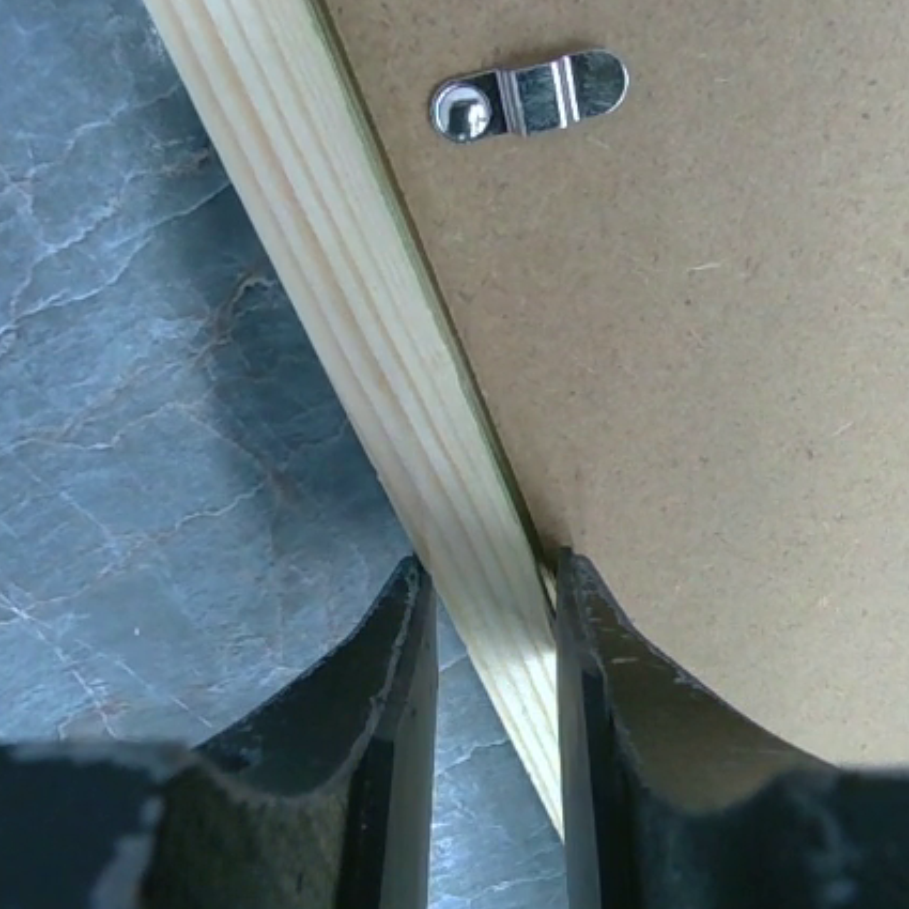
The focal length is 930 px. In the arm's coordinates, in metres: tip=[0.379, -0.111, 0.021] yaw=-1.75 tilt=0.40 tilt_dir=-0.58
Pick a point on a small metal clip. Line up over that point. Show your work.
Small metal clip: at (533, 99)
Where the gripper would land: (499, 570)
Gap right in the picture: about 0.005 m
Gap up in the picture: about 0.071 m
Picture right, in the arm's axes = (cos(yaw), sin(yaw)) = (cos(-1.75), sin(-1.75)) = (-0.178, -0.984)
Picture up, in the arm's axes = (-sin(yaw), cos(yaw)) = (0.984, -0.178)
Move = gap right * picture right + gap up * picture up = 0.005 * (-0.178, -0.984) + 0.071 * (0.984, -0.178) = (0.069, -0.018) m
New position = tip + move = (0.379, -0.111) + (0.069, -0.018) = (0.448, -0.129) m
Distance to move = sqrt(0.069^2 + (-0.018)^2) = 0.071 m
Lined up already (within 0.02 m)? 0.071 >= 0.02, so no
